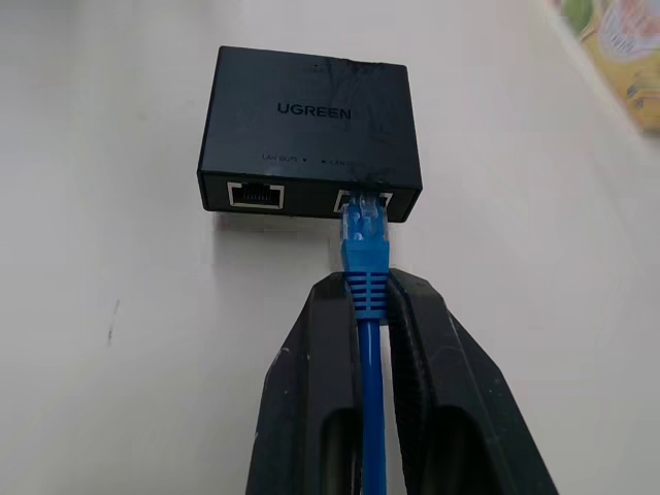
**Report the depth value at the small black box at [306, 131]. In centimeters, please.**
10.2

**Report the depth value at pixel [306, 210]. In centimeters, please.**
10.8

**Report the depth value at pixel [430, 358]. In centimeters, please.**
6.5

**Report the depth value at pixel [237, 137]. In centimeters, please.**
9.8

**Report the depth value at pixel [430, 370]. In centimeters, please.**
6.3

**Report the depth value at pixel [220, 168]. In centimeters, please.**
9.4

